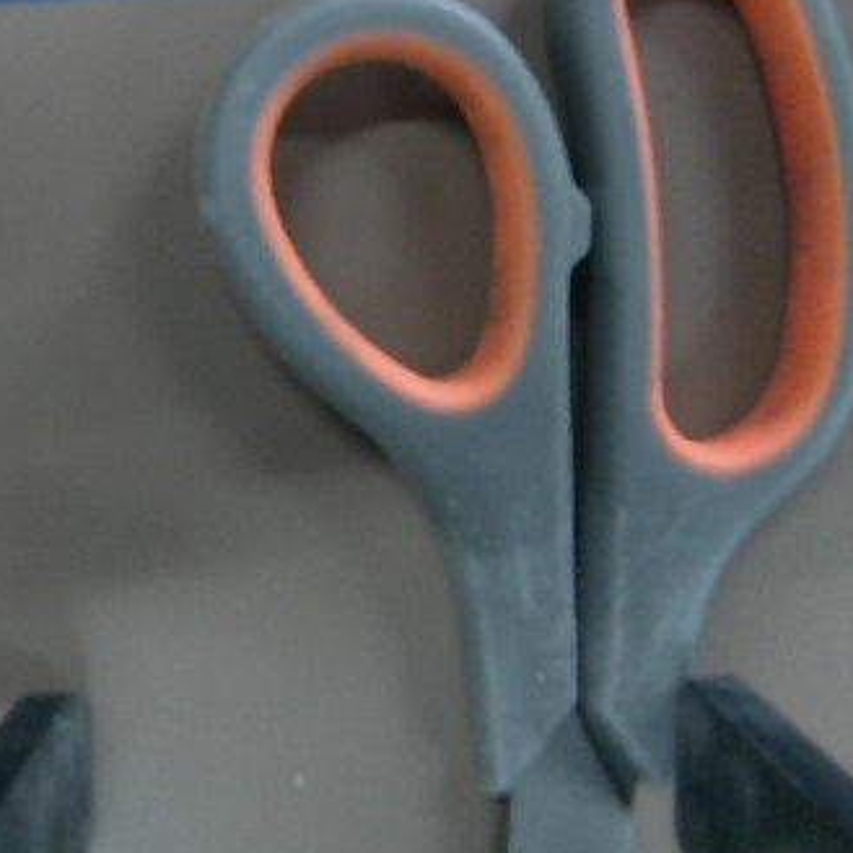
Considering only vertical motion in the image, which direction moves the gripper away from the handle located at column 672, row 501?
Down.
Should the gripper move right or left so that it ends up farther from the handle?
Left.
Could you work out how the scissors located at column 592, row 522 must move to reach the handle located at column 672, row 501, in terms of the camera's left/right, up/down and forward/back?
Right 0.9 centimeters, up 0.2 centimeters and back 0.1 centimeters.
